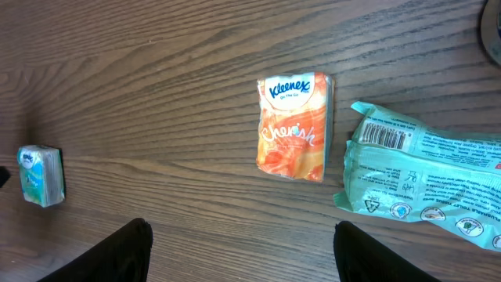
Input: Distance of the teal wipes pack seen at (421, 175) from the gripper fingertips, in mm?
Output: Close to 124 millimeters.
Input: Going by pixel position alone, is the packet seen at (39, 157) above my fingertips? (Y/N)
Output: Y.
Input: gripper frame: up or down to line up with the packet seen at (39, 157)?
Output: For pointing at the packet seen at (39, 157), the required vertical shift in the tool frame is down.
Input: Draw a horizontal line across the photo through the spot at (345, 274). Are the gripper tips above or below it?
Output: The gripper tips appear above the spot at (345, 274) in the photo.
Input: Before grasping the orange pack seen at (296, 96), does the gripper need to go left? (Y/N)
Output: N
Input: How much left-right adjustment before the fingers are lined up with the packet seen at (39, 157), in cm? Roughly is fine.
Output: 27 centimeters left, roughly.
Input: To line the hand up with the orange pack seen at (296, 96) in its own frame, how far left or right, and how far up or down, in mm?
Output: It's 32 millimeters right and 26 millimeters up in the gripper's frame.
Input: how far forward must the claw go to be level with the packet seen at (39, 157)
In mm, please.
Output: Around 206 millimeters forward.
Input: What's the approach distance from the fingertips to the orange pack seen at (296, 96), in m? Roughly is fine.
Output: About 0.10 meters along the axis.
